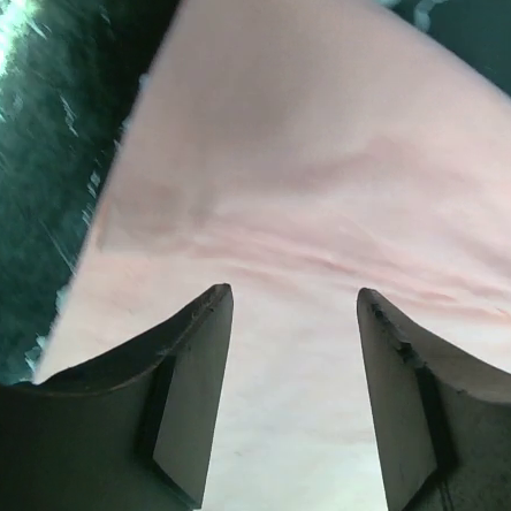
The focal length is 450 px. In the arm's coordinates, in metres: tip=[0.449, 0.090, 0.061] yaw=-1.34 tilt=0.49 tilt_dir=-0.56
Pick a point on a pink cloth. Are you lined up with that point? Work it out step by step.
Pink cloth: at (314, 154)
Spot straight below the gripper: (259, 237)
Gap right in the image ≈ 0.023 m
Gap up in the image ≈ 0.033 m
Image right, in the arm's axes = (cos(yaw), sin(yaw)) = (cos(-1.34), sin(-1.34)) = (0.229, -0.973)
Image up, in the arm's axes = (-sin(yaw), cos(yaw)) = (0.973, 0.229)
Move = gap right * image right + gap up * image up = 0.023 * (0.229, -0.973) + 0.033 * (0.973, 0.229) = (0.037, -0.015) m
New position = tip + move = (0.449, 0.090) + (0.037, -0.015) = (0.486, 0.075) m
Distance to move = sqrt(0.037^2 + (-0.015)^2) = 0.040 m
Lined up (within 0.02 m)? 0.040 >= 0.02, so no
